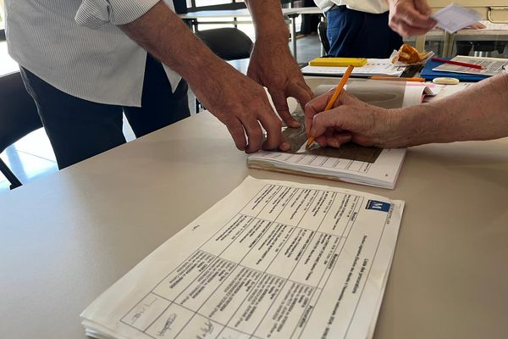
Depth estimate for the spot at column 379, row 277, please.
Answer:
25.3 in
How far does the white paper seen at column 359, row 70 lie from the point of view of this shot?
Answer:
52.9 in
At what distance from the camera does the spot at column 139, row 214 appear?
Answer:
30.5 in
Is the dark trousers seen at column 104, row 119 or is the spot at column 423, row 243 the farther one from the camera?
Answer:
the dark trousers seen at column 104, row 119
Give the depth of the red object relative to the camera.
Answer:
51.6 in
